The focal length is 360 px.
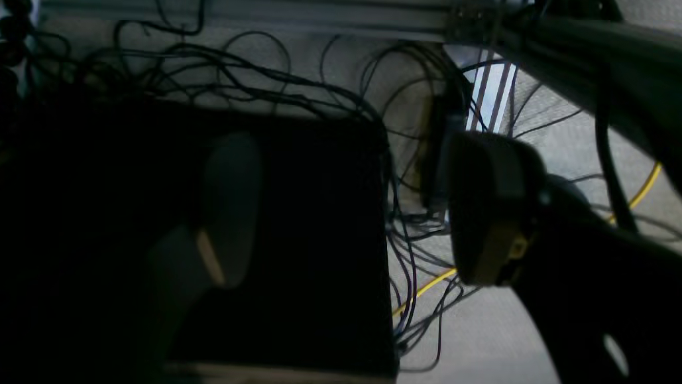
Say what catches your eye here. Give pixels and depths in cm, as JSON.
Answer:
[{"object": "power strip", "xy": [14, 14], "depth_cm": 53.4}, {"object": "black box", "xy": [303, 233], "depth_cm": 39.0}]

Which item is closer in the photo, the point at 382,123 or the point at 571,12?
the point at 571,12

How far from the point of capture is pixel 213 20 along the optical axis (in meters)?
0.568

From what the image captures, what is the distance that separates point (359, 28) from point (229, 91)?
279mm

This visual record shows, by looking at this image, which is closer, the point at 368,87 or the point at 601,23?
the point at 601,23

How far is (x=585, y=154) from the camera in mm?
693

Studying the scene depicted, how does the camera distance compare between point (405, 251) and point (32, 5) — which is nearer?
point (32, 5)

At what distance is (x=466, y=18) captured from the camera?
498mm

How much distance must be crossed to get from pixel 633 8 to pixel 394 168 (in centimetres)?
51.2

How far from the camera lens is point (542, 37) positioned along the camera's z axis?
32.1 centimetres

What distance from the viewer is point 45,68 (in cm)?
64.4

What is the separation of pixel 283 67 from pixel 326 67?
0.077 m

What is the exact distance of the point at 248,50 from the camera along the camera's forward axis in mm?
630

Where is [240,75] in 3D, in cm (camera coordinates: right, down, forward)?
(-18.0, -21.2, 65.7)

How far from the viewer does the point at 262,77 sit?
2.144ft

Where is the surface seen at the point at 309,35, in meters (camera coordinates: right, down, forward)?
(-0.053, -0.267, 0.606)

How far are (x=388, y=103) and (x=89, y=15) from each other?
1.668ft

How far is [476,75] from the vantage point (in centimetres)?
56.9
